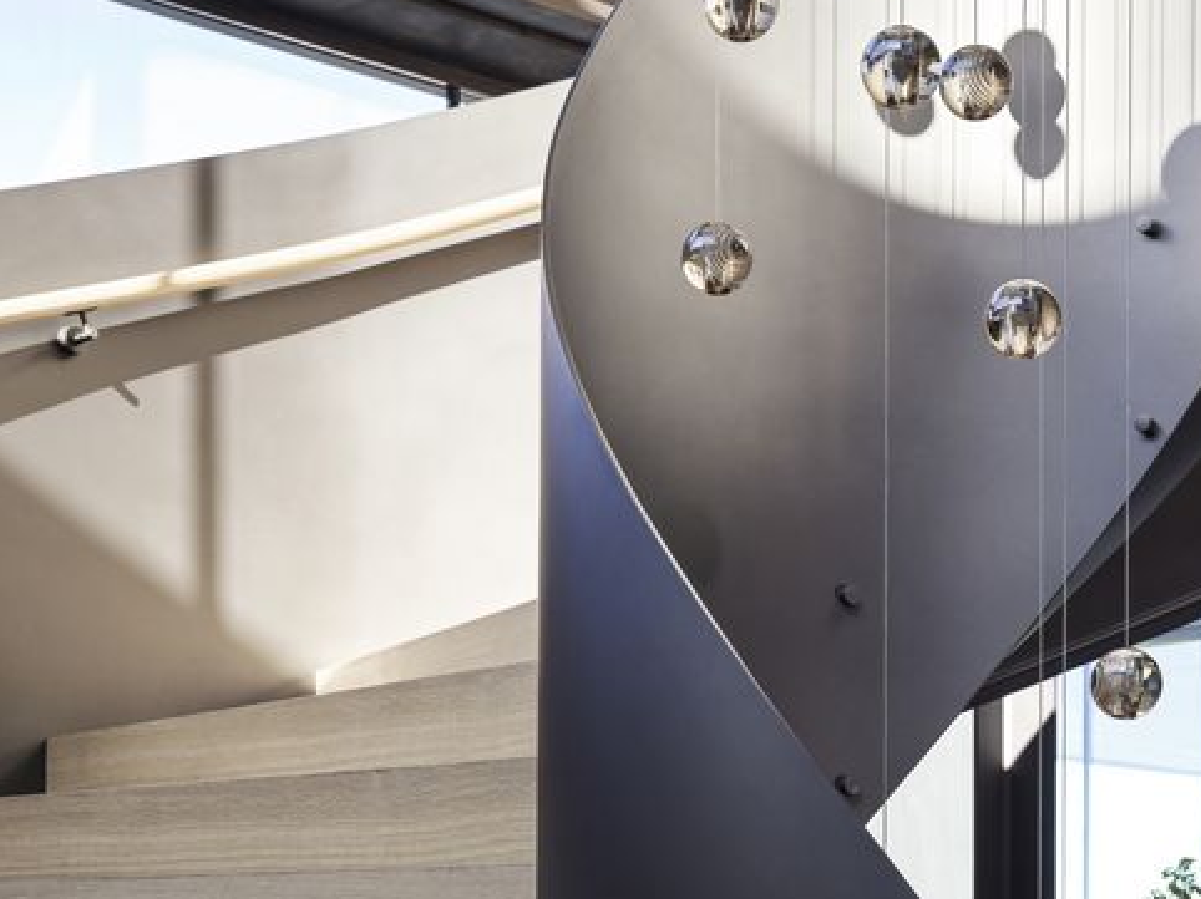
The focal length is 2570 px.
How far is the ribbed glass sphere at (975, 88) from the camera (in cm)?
295.9
